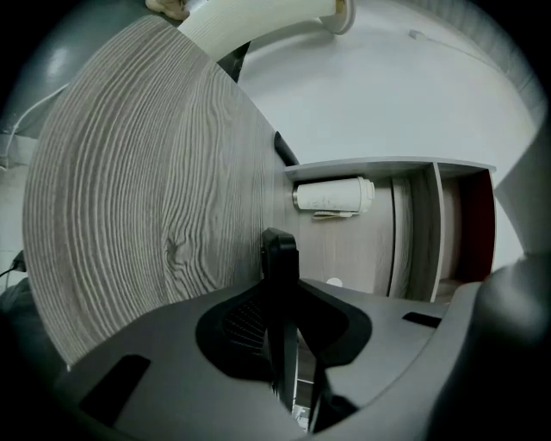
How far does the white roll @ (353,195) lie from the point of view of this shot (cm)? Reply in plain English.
The camera is separated from the white roll @ (353,195) by 26.7 cm.
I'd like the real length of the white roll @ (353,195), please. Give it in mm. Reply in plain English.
Based on the photo, the length of the white roll @ (353,195) is estimated at 189 mm.
